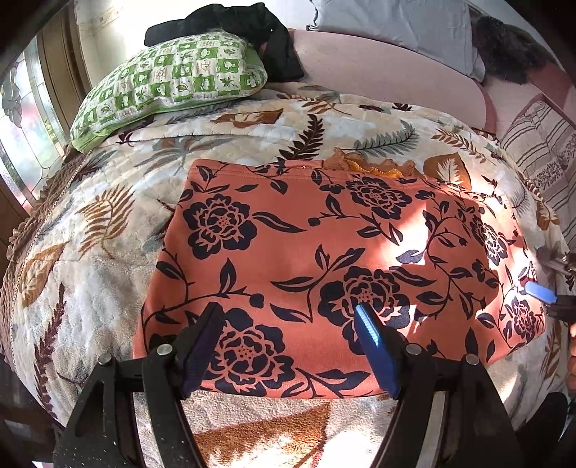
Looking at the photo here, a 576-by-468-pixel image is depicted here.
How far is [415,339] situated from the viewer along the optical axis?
144 millimetres

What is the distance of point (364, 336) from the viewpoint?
3.65 inches

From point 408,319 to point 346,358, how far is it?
0.062 meters

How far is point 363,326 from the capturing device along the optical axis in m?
0.096

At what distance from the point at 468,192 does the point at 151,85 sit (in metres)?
0.625

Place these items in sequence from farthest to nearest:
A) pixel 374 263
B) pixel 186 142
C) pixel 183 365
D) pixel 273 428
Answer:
pixel 186 142 > pixel 374 263 > pixel 273 428 > pixel 183 365

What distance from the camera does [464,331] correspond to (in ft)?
0.464

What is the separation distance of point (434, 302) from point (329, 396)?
11.9 cm

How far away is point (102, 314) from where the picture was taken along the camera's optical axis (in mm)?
155

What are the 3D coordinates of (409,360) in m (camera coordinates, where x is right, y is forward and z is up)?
(0.045, 0.065, -0.042)

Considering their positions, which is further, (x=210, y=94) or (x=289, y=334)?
(x=210, y=94)

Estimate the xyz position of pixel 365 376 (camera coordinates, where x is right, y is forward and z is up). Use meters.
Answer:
(0.055, 0.128, -0.090)

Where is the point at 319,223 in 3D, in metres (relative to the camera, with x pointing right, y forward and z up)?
(0.030, 0.204, 0.022)

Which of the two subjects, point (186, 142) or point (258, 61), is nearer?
point (186, 142)

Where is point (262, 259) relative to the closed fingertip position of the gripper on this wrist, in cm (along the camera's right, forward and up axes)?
(-2.0, 5.3, 2.5)

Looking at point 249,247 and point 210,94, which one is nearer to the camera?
point 249,247

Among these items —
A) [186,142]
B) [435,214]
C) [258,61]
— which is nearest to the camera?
[435,214]

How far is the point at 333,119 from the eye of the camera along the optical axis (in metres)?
0.366

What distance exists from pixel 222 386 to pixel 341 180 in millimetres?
242

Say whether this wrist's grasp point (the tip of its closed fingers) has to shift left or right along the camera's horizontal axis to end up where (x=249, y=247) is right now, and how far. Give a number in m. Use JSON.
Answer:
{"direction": "left", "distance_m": 0.032}

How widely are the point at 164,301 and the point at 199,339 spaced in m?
0.093

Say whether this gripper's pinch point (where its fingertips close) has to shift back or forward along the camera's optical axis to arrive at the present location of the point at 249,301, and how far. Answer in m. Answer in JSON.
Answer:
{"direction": "forward", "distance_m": 0.030}

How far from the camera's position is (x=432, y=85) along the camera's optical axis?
1.278 feet

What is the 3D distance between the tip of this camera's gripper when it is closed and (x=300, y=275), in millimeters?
48

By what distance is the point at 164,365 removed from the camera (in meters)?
0.062

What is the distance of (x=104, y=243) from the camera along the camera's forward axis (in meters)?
0.198

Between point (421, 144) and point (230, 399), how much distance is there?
506mm
